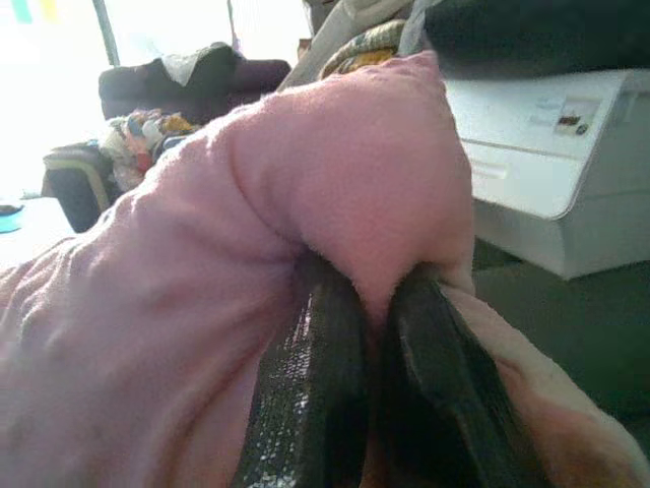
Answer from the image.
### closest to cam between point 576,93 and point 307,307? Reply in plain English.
Should be point 307,307.

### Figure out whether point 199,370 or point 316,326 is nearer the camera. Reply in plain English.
Closer: point 316,326

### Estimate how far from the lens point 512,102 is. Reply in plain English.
I'd estimate 617 mm.

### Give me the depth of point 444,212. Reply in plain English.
Estimated at 86 mm.

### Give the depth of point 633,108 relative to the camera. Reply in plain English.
498 mm from the camera.

